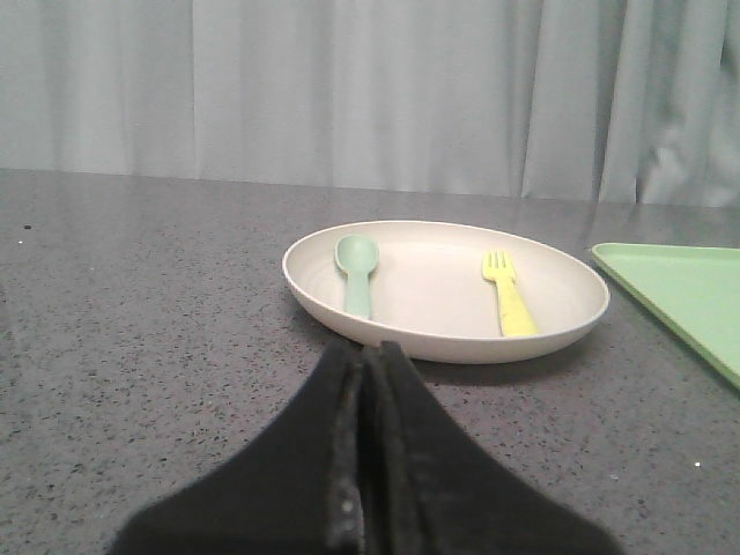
In camera coordinates, the spot at 530,112 has a depth of seven hundred forty-five millimetres.
The distance between the lens and the spot at 620,133 is seven hundred fifty-three millimetres.
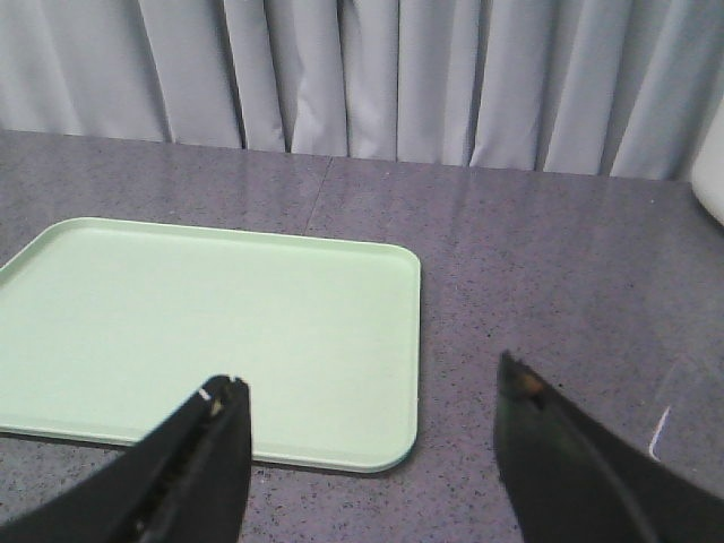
In camera coordinates, the spot at 173,316 has a depth of four hundred sixty-seven millimetres.
The distance between the lens and the spot at 459,190 is seven hundred six millimetres.
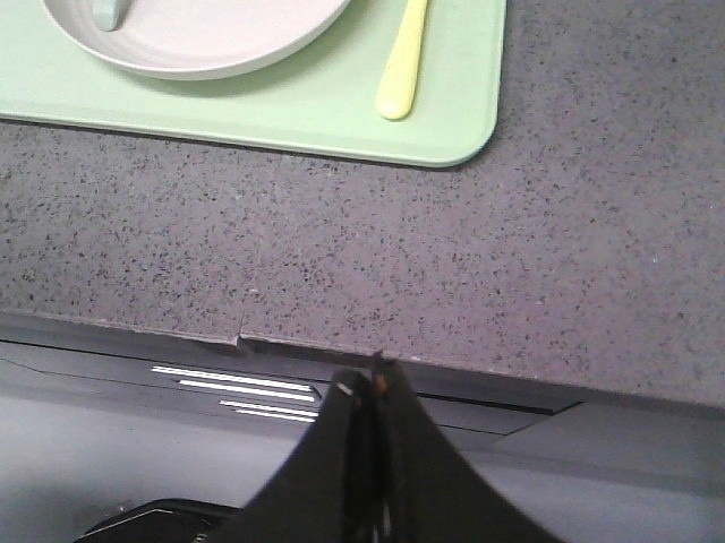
In camera coordinates, the spot at 397,213 has a depth of three hundred twenty-three millimetres.
The distance between the lens and the spot at 577,332 is two hundred ninety-two millimetres.
